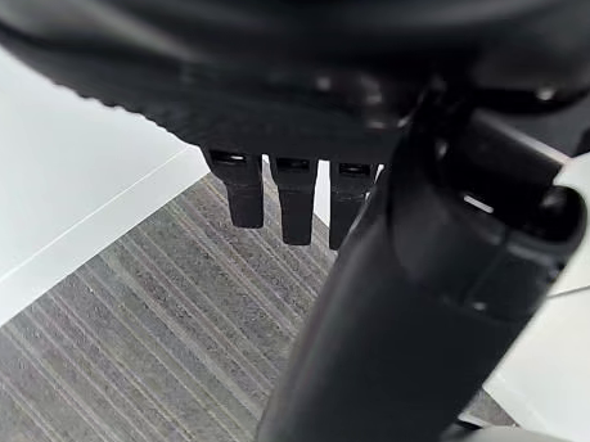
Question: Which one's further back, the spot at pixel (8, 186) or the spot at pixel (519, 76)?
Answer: Between the spot at pixel (8, 186) and the spot at pixel (519, 76), the greater distance from the camera belongs to the spot at pixel (8, 186).

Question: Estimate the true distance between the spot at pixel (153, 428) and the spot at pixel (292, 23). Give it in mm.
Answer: The real-world distance between the spot at pixel (153, 428) and the spot at pixel (292, 23) is approximately 638 mm.

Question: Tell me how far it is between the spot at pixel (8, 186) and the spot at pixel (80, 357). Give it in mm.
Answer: The real-world distance between the spot at pixel (8, 186) and the spot at pixel (80, 357) is approximately 283 mm.

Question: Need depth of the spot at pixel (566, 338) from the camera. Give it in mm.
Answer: The camera sees the spot at pixel (566, 338) at a depth of 292 mm.

